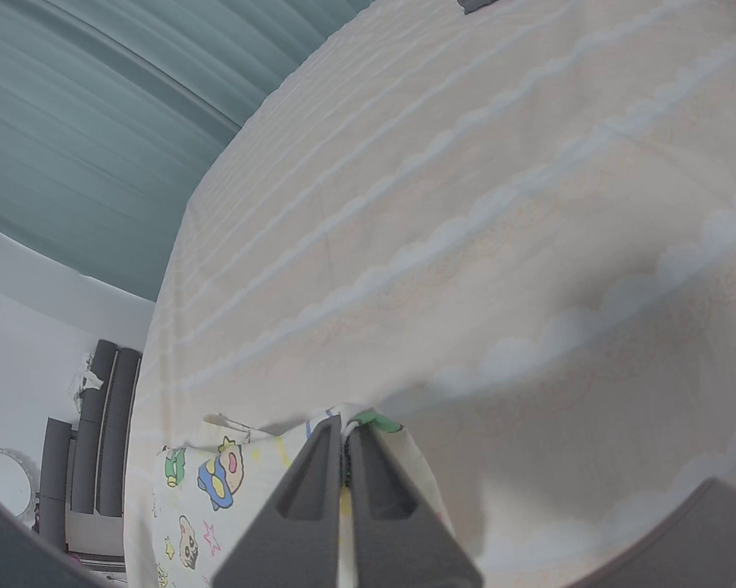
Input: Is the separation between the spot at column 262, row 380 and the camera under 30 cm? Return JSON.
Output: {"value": true}
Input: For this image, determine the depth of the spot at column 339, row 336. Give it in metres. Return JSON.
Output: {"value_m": 0.171}
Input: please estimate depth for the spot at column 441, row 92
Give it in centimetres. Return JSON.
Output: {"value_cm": 19.8}
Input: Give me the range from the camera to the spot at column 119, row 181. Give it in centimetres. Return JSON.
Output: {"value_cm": 101.9}
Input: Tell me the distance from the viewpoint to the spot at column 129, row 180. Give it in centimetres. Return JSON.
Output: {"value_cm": 104.2}
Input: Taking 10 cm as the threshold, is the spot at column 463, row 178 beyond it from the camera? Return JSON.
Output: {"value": true}
